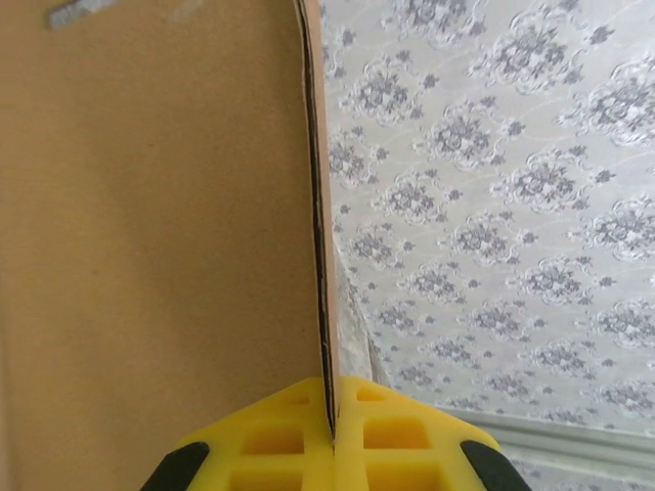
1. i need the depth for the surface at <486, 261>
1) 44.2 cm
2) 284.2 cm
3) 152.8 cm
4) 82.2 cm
1) 44.2 cm
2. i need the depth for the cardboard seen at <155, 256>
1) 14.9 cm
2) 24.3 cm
1) 14.9 cm
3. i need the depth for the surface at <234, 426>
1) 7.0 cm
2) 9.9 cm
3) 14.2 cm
1) 7.0 cm
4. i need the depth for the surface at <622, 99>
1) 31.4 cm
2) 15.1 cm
1) 31.4 cm
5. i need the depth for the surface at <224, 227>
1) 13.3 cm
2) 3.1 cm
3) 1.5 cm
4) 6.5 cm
1) 13.3 cm
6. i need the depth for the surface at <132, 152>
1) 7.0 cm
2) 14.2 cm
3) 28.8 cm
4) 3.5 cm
2) 14.2 cm
